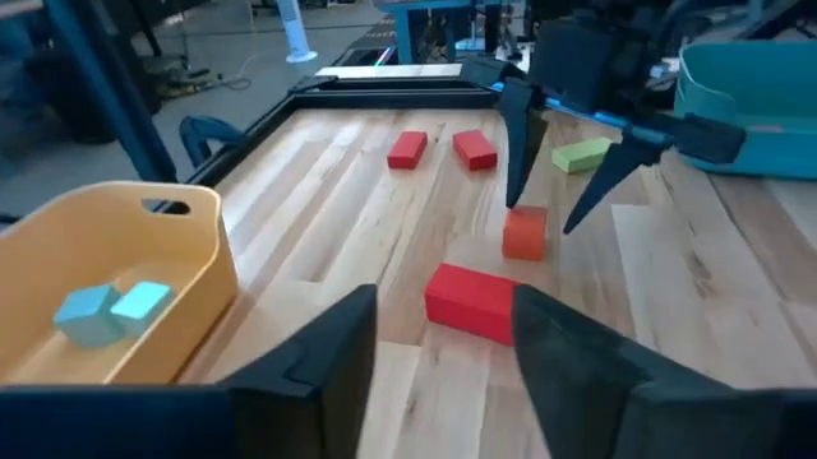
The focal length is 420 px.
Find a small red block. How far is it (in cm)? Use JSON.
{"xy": [410, 145], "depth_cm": 45.6}
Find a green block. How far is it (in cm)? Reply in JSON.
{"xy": [577, 157], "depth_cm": 40.4}
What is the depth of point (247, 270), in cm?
34.6
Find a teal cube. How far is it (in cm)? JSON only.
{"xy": [86, 323], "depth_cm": 27.9}
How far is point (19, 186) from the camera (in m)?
2.45
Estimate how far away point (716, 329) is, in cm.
25.5
